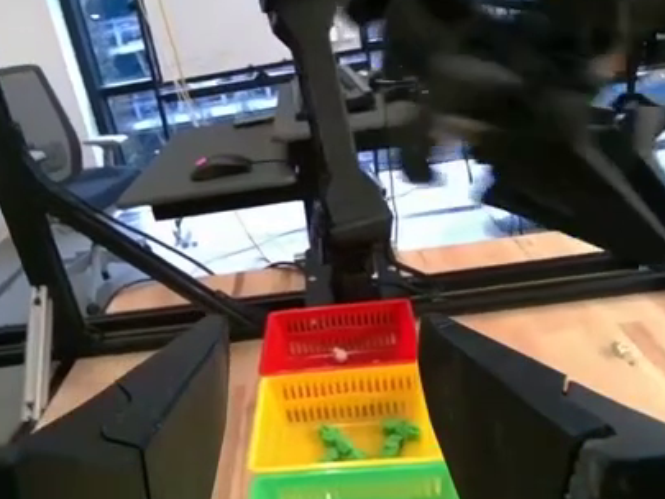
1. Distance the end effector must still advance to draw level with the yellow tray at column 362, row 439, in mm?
286 mm
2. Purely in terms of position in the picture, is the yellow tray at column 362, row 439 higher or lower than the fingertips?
lower
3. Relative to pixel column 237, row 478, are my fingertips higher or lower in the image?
higher
